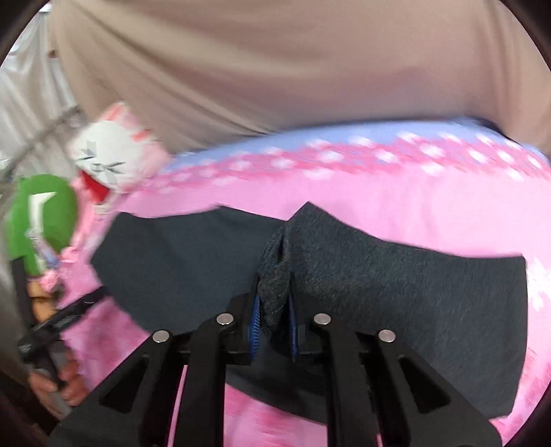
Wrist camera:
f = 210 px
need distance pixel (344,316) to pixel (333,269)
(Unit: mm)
Looks like 35 mm.
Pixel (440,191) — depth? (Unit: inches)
Close to 8 in.
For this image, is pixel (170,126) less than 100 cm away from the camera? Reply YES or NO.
YES
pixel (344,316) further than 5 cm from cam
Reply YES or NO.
YES
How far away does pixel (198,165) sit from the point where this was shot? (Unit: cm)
It's roughly 53 cm from the lens.
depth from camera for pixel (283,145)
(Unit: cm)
The camera is 44 cm from pixel (283,145).
